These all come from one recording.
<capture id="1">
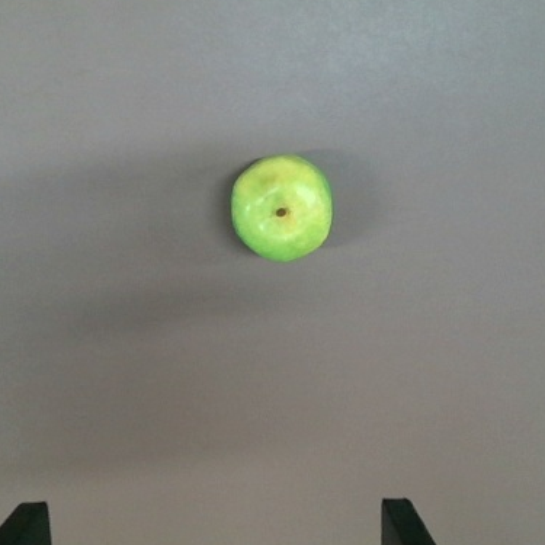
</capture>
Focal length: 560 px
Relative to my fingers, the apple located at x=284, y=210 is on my right.
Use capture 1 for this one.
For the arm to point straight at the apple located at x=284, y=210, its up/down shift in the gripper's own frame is 10.0 centimeters up.
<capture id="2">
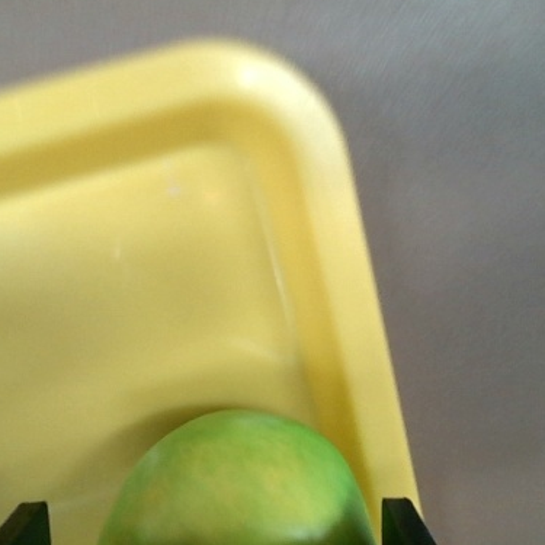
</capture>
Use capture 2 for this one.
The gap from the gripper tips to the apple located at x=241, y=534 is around 2.5 centimeters.
